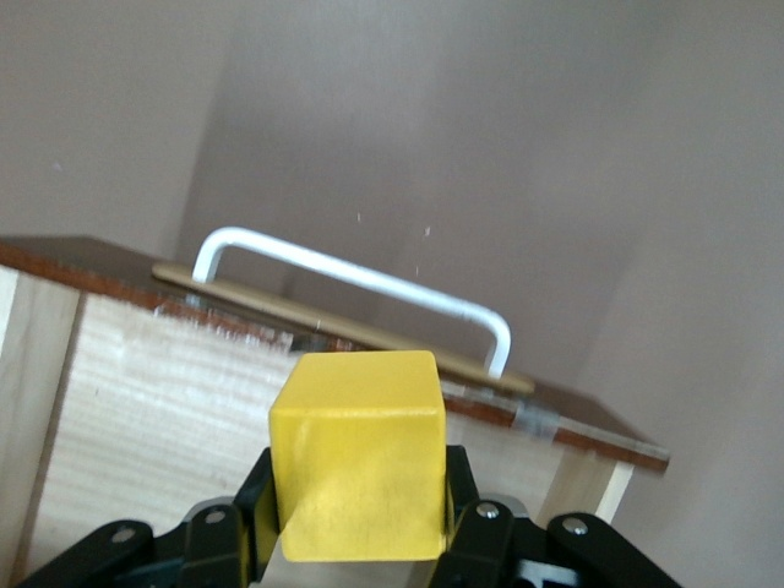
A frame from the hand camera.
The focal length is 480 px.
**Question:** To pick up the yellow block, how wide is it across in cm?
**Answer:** 4.9 cm.

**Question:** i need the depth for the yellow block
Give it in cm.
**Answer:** 13.4 cm.

